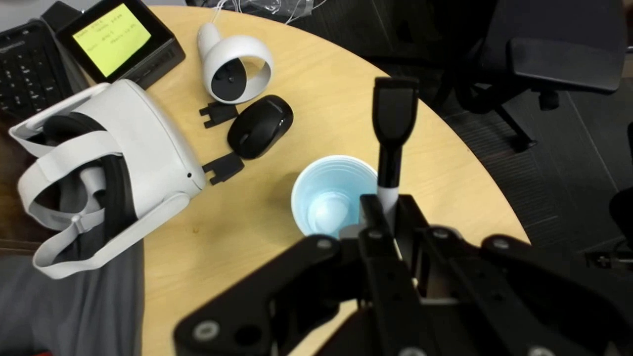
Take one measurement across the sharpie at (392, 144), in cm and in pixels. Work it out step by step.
Actual span ≈ 6.1 cm
Endpoints: (388, 214), (397, 78)
Span in pixels = sqrt((397 - 388)^2 + (214 - 78)^2) = 136 px
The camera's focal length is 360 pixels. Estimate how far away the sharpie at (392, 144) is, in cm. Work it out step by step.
Depth = focal length * actual span / span in pixels = 360 * 6.1 / 136 = 16.1 cm
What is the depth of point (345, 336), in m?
0.085
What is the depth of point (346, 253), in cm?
12.5
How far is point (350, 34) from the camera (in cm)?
139.9
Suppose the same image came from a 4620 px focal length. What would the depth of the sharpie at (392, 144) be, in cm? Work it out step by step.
Depth = focal length * actual span / span in pixels = 4620 * 6.1 / 136 = 207.2 cm
